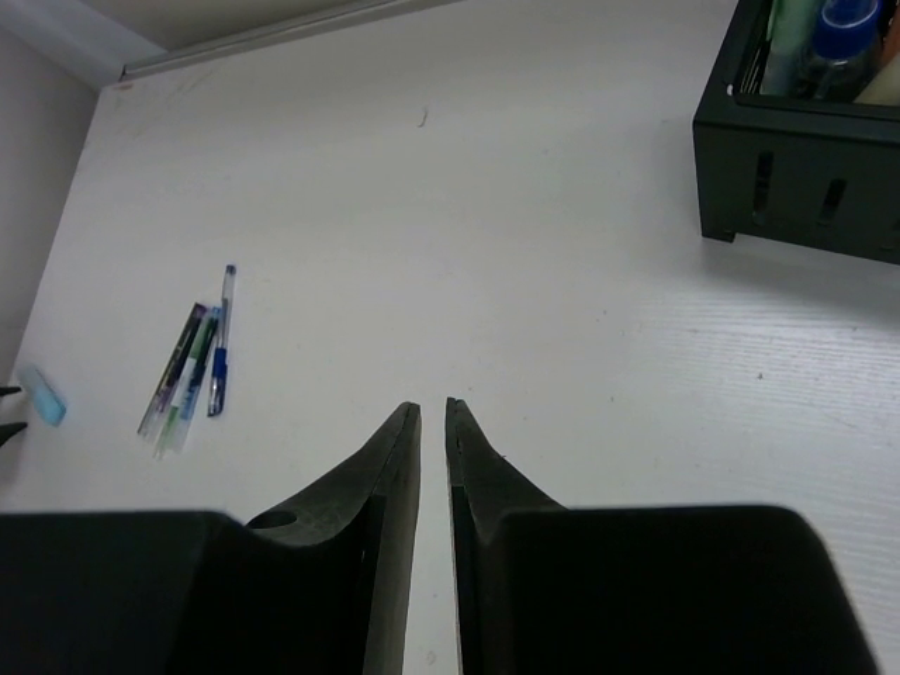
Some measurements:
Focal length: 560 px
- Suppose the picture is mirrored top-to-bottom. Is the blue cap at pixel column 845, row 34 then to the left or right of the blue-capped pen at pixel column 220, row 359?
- right
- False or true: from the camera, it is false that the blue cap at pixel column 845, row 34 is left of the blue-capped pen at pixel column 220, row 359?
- true
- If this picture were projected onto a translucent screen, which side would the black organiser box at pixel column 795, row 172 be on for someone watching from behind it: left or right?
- left
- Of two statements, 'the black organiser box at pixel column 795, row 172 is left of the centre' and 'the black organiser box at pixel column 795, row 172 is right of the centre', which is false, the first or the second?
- the first
